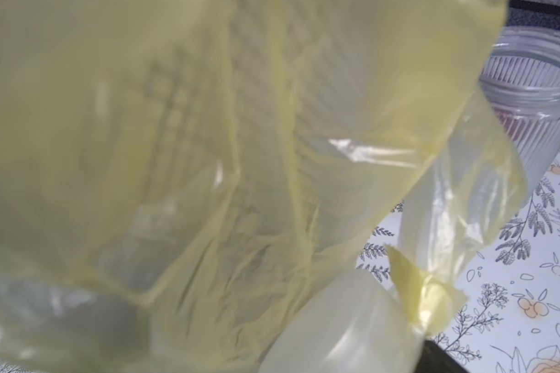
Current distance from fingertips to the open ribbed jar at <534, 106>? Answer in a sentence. Right now, the open ribbed jar at <534, 106> is 0.200 metres from the gripper tips.
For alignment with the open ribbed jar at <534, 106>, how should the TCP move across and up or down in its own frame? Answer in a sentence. To center the open ribbed jar at <534, 106> on the tool axis, the gripper moves 0.157 metres to the right and 0.043 metres up.
